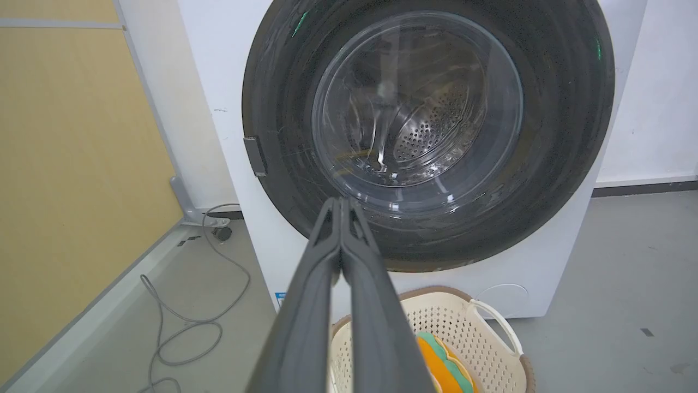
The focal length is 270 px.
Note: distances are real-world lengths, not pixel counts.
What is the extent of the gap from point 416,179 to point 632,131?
946 millimetres

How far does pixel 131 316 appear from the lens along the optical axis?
763mm

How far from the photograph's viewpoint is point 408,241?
453mm

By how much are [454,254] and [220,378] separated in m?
0.568

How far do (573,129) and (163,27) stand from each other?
108.2 centimetres

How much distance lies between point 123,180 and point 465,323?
1018 millimetres

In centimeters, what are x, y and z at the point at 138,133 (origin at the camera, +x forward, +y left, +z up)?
(86.8, 68.3, 18.7)

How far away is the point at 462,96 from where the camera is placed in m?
0.402

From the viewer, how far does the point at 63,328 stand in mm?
640

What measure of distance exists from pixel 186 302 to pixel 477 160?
86.7 centimetres

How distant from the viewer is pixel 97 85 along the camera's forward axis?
730 millimetres

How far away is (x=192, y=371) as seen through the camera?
59.8 cm

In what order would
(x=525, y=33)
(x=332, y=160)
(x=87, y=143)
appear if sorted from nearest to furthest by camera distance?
(x=525, y=33) < (x=332, y=160) < (x=87, y=143)

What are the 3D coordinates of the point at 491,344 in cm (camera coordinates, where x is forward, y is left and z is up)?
(45.2, -25.6, -27.0)

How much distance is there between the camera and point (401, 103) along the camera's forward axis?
42.3cm

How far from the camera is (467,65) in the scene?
0.369m

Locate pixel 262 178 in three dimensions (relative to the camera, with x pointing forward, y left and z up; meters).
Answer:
(0.420, 0.130, 0.018)

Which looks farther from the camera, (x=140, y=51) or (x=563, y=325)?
(x=140, y=51)

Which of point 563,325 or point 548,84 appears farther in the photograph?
point 563,325

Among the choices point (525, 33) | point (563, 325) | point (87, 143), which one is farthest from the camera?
point (87, 143)

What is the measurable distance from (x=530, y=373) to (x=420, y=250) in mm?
230

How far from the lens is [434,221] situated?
44.5 centimetres

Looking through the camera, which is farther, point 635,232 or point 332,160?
point 635,232
